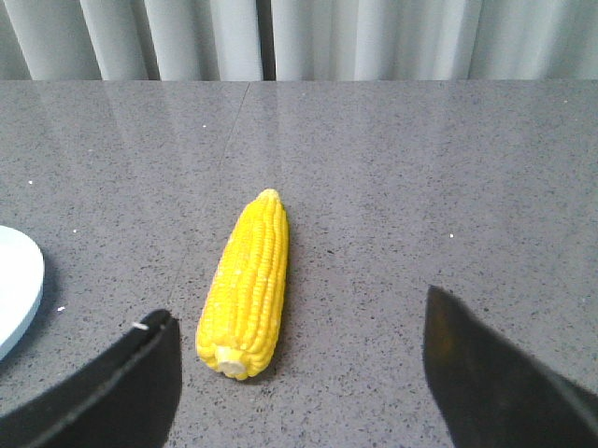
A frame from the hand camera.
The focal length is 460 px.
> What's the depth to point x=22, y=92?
0.658 meters
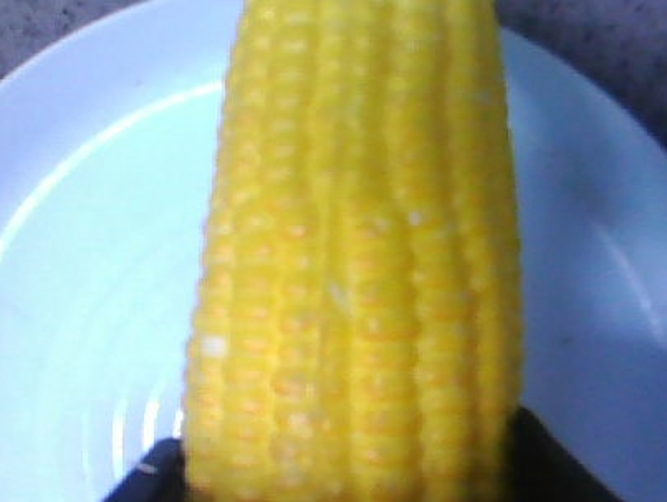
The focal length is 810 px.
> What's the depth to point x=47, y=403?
0.177 meters
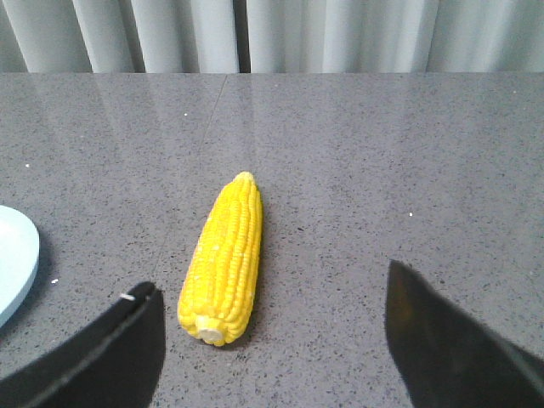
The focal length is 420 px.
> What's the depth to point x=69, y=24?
0.668 meters
